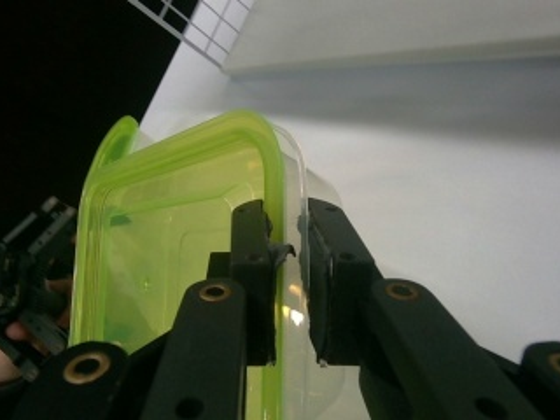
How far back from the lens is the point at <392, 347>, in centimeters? 6.2 centimeters
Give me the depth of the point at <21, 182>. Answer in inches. 41.5 inches
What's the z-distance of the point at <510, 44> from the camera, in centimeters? 17.8 centimeters
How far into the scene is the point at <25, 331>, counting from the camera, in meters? 0.266 meters
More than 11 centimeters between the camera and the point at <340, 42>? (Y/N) Y
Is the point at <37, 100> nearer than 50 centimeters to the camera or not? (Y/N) N
